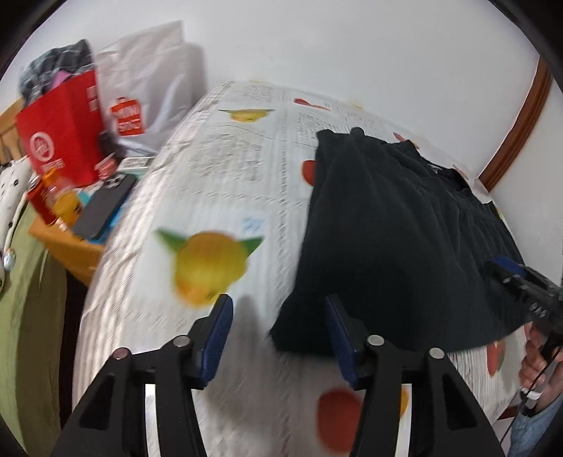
Input: distance camera the spot at (290, 59)
Output: From where the picture was taken, the spot at (290, 59) is about 0.363 m away.
Input: distance from the dark phone near (102, 207) to the white bag near (147, 88)?
Output: Going straight from the dark phone near (102, 207) to the white bag near (147, 88) covers 0.253 m.
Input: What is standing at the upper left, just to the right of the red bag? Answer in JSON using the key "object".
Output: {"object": "white plastic bag with an orange-red label"}
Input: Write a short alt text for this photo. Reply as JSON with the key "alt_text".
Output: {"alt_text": "Black gripper jaws above a fruit-patterned tabletop with a dark piece of clothing laid across it"}
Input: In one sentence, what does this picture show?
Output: A gripper's dark jaws reach over a table surface printed with fruit, where a black garment is spread out, while bags and small items sit on a wooden surface to the left.
